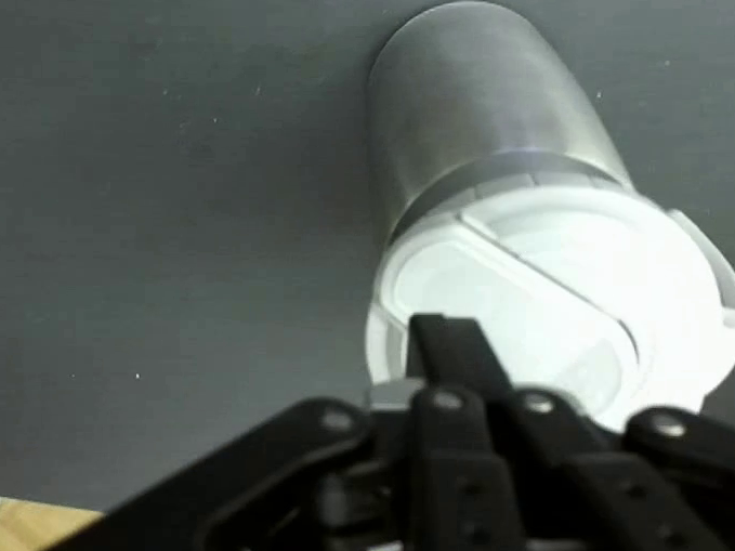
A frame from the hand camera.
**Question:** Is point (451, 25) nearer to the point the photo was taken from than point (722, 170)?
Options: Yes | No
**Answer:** Yes

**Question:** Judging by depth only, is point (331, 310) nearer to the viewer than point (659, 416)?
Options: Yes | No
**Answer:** No

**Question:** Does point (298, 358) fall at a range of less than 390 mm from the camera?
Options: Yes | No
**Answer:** No

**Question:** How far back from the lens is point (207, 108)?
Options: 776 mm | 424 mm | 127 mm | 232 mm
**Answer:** 424 mm

